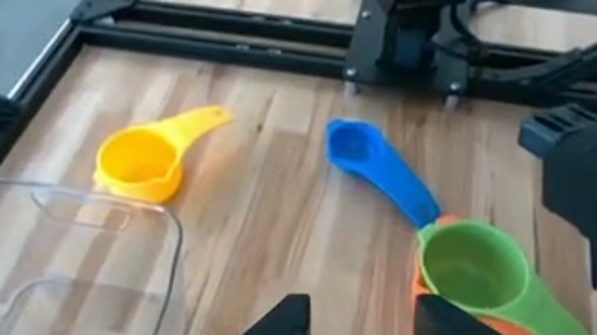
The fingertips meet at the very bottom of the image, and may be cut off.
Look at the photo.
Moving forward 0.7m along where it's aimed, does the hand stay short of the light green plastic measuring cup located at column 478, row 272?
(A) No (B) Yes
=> A
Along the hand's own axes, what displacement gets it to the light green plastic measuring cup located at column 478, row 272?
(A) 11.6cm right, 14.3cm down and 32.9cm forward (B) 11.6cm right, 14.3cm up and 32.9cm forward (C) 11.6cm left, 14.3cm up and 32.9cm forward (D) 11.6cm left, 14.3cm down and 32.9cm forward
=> A
